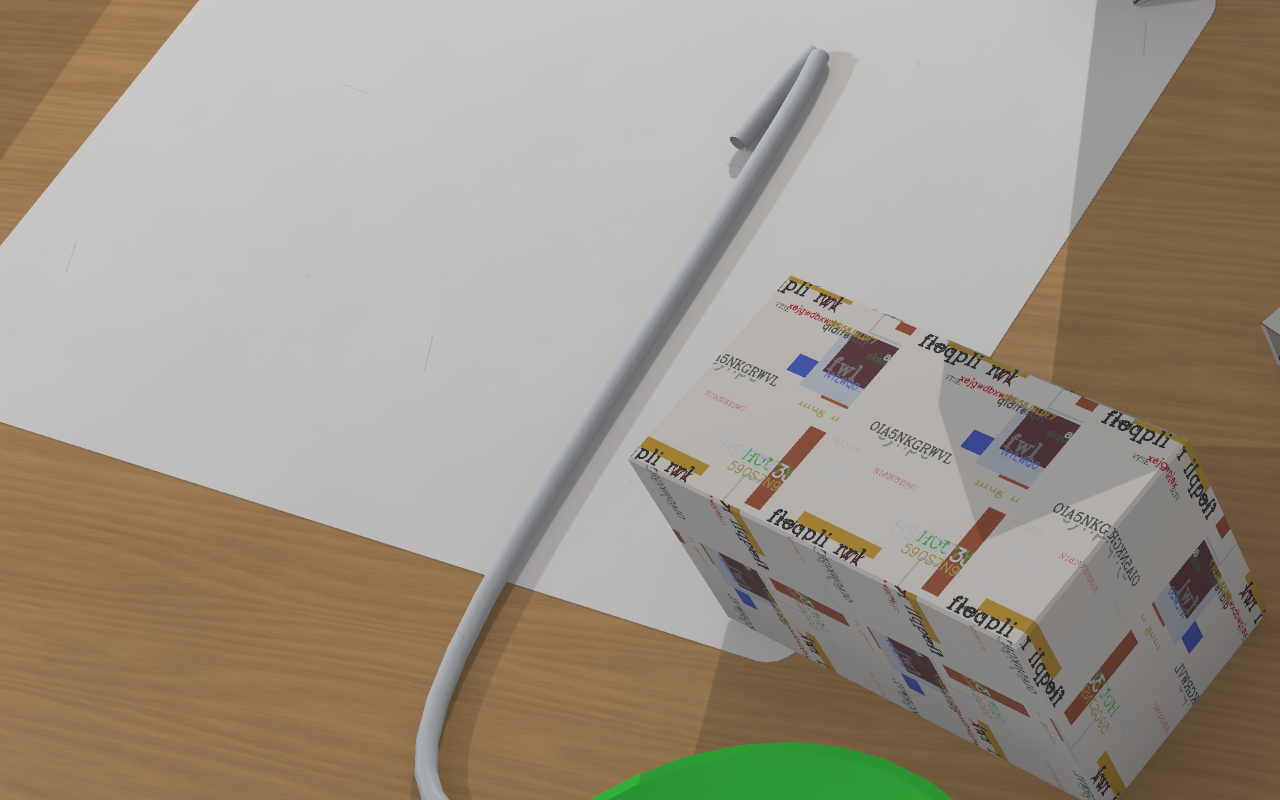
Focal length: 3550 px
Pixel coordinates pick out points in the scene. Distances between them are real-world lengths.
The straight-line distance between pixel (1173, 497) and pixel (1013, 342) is one hundred forty-two millimetres.
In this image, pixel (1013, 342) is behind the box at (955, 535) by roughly one hundred thirty millimetres.
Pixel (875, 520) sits eight hundred thirty-seven millimetres from the camera.
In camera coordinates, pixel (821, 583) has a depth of eight hundred fifty-five millimetres.
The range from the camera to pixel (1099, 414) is eight hundred thirty millimetres.
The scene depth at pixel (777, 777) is eight hundred sixty-four millimetres.
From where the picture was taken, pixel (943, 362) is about eight hundred sixty-one millimetres away.
